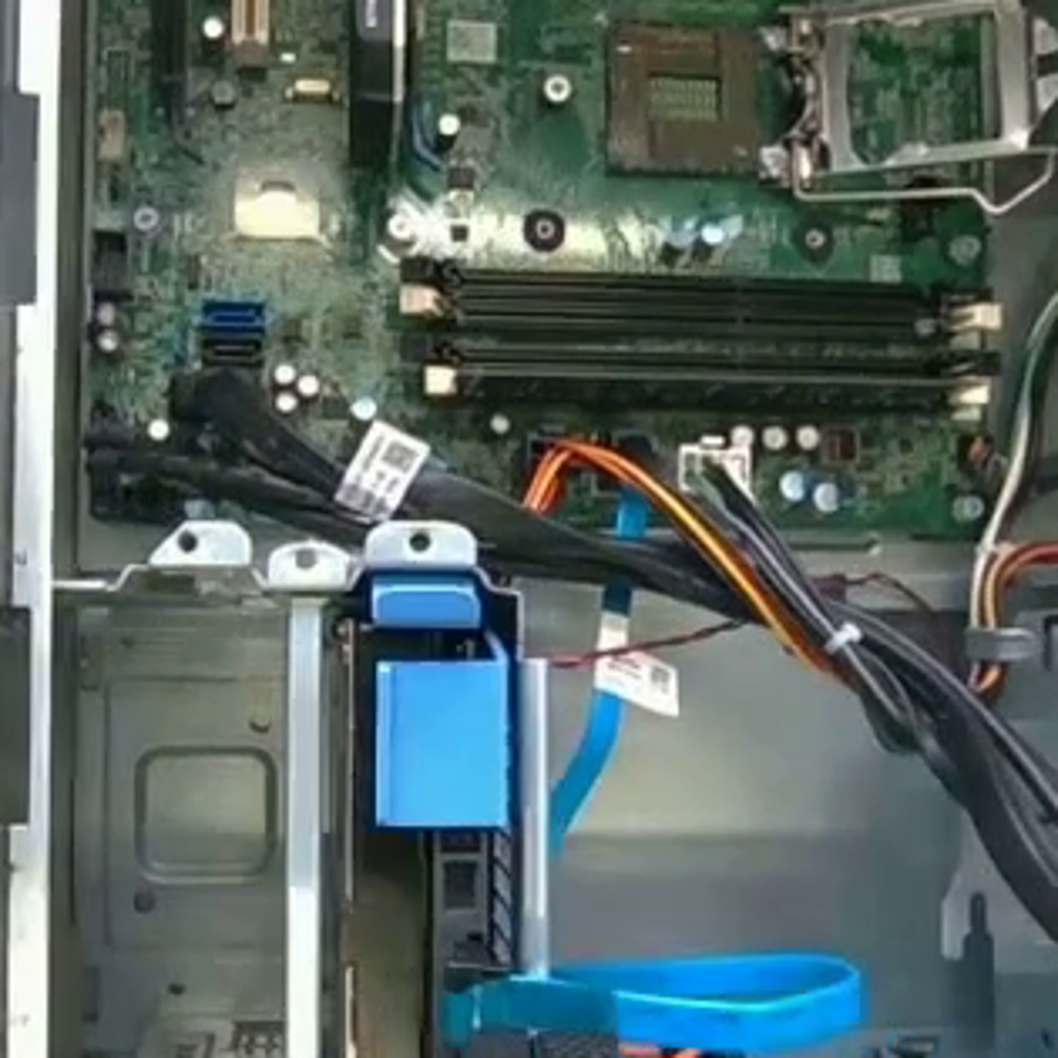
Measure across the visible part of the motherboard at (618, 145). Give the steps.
True size ~ 23.6 cm
Opposite edges: (87, 140), (987, 150)
Apparent size = sqrt((987 - 87)**2 + (150 - 140)**2) = 900 px
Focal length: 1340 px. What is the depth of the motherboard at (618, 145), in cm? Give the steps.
Distance = focal length * true size / apparent size = 1340 * 23.6 / 900 = 35.1 cm
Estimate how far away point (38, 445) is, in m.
0.196
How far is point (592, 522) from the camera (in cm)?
34.8
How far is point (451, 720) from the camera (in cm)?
21.0
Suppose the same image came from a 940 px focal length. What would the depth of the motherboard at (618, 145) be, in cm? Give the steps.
Distance = focal length * true size / apparent size = 940 * 23.6 / 900 = 24.6 cm
